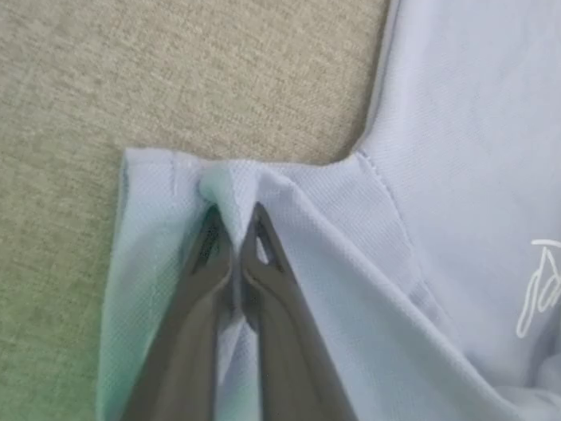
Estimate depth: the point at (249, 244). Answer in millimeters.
Estimated at 87 mm.
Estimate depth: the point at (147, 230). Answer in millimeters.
Estimated at 91 mm.
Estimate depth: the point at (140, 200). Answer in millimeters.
Estimated at 90 mm.
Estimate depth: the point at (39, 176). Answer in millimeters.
Estimated at 83 mm.
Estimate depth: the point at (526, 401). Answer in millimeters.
Estimated at 149 mm.
